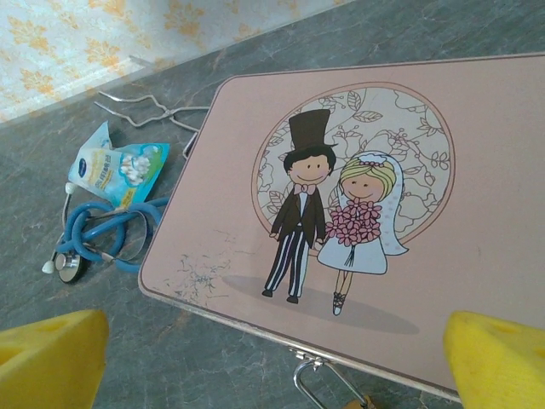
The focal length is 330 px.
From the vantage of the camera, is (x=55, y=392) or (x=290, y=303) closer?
(x=55, y=392)

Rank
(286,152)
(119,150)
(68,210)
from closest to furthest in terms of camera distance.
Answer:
(286,152)
(119,150)
(68,210)

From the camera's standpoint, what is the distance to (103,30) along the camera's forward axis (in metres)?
0.455

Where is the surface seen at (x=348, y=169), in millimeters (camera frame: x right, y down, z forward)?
(42, -18, 191)

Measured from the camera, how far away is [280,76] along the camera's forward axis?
24.8 centimetres

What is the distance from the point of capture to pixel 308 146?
0.686 feet

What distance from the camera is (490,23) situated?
30.0cm

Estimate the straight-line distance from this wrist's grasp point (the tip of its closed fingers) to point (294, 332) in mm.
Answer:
77

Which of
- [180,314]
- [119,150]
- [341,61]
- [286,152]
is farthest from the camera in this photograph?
[119,150]

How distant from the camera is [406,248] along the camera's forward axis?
0.161 m

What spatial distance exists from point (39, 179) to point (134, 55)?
0.227 meters

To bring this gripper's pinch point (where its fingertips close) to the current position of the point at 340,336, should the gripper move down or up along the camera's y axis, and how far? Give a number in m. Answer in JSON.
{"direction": "down", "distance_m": 0.028}

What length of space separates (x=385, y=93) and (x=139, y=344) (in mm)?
286

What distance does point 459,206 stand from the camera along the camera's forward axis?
160mm

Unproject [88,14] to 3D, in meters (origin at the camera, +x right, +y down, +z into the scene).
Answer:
(-0.247, -0.248, 0.435)

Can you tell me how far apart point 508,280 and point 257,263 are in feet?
0.391

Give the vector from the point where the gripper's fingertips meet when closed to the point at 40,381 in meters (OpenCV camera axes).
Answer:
(-0.049, 0.002, -0.025)

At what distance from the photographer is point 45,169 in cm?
48.1

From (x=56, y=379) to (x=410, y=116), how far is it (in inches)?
7.62

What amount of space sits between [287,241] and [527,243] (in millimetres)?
112

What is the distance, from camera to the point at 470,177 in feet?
0.535

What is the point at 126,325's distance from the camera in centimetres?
30.9

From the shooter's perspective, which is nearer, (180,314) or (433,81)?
(433,81)

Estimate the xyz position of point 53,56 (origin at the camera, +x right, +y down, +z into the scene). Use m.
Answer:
(-0.333, -0.217, 0.493)

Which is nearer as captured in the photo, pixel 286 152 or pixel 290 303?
pixel 290 303

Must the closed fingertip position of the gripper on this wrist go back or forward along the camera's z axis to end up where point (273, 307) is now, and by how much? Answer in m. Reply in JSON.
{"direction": "forward", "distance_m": 0.081}

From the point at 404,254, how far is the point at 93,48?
52.3 cm
